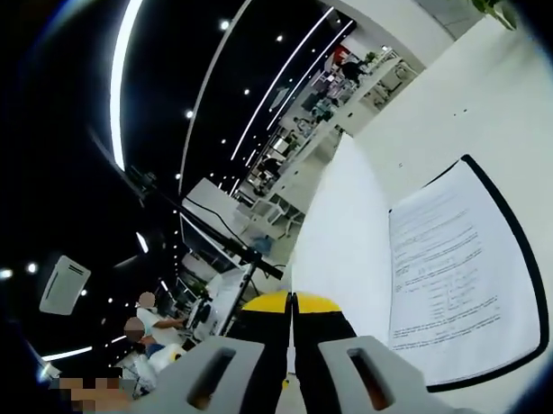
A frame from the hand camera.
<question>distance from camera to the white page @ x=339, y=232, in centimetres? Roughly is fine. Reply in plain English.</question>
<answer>The camera sees the white page @ x=339, y=232 at a depth of 48 cm.</answer>
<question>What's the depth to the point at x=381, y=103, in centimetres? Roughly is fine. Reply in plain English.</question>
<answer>In camera coordinates, the point at x=381, y=103 has a depth of 339 cm.</answer>
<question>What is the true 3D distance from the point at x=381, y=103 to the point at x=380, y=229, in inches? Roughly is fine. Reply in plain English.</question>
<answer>The 3D distance between the point at x=381, y=103 and the point at x=380, y=229 comes to 176 in.</answer>
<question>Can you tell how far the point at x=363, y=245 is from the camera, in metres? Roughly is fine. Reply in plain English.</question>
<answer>The camera is separated from the point at x=363, y=245 by 0.35 m.</answer>
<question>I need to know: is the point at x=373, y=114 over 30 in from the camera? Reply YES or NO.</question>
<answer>YES.</answer>
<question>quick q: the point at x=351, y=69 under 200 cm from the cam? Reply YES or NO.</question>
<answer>NO.</answer>
